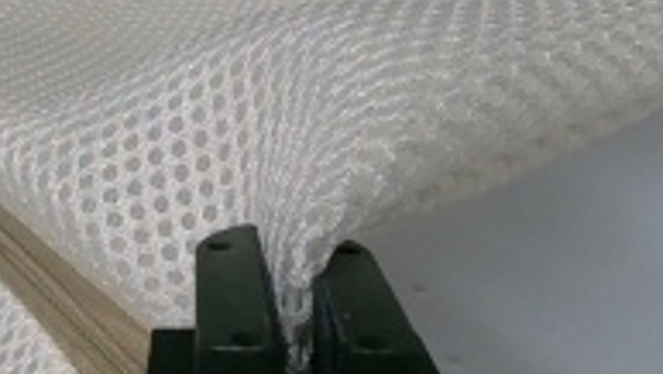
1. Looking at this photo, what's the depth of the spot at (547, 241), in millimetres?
200 millimetres
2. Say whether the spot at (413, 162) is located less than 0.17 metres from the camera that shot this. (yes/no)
yes
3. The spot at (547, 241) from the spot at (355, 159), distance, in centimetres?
10.6 centimetres
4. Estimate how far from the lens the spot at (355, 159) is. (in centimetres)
10.9 centimetres
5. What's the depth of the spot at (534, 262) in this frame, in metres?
0.198 metres
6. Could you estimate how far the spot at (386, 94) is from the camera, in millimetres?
119 millimetres
